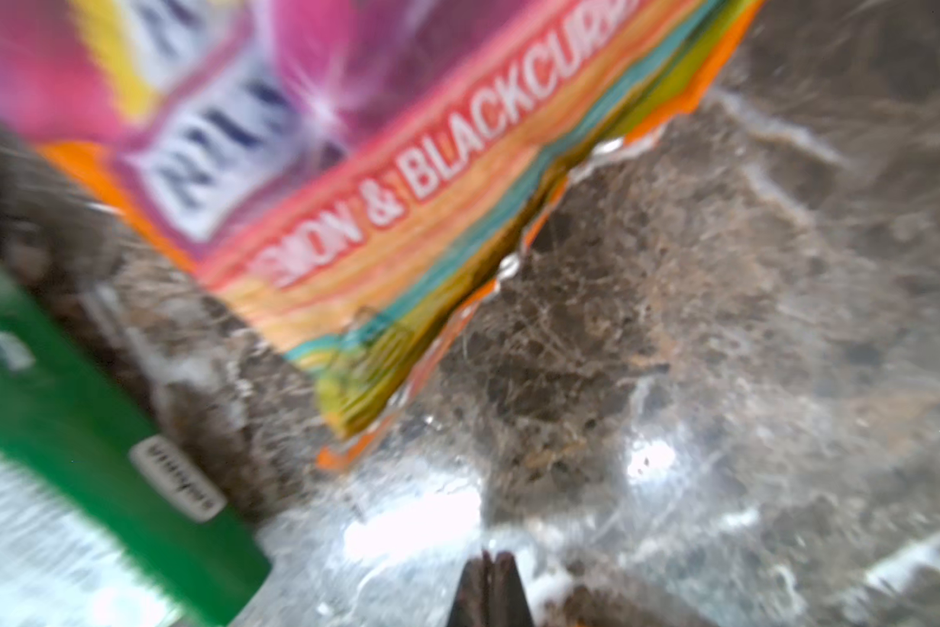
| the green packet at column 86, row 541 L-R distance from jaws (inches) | left: 3.6 |
